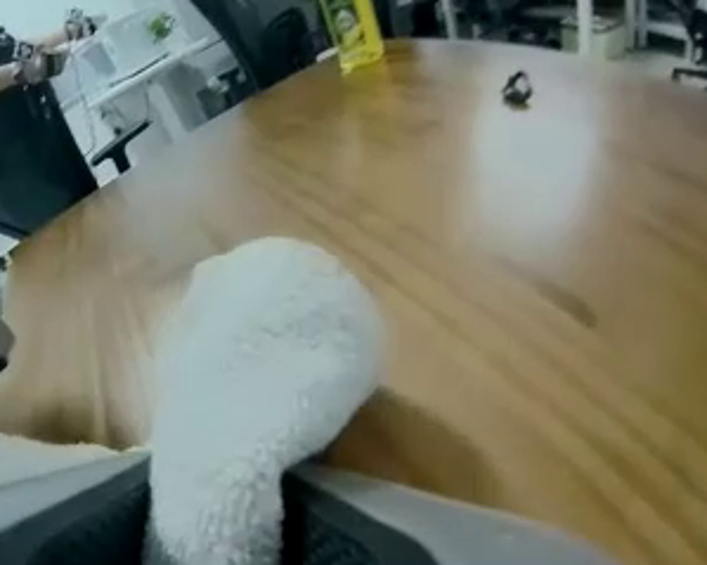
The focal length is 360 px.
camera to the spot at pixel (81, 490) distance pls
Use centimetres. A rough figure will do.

6 cm or so.

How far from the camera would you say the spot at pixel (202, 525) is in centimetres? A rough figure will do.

Somewhere near 7 cm.

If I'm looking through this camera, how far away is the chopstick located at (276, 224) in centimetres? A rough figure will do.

I don't see a chopstick.

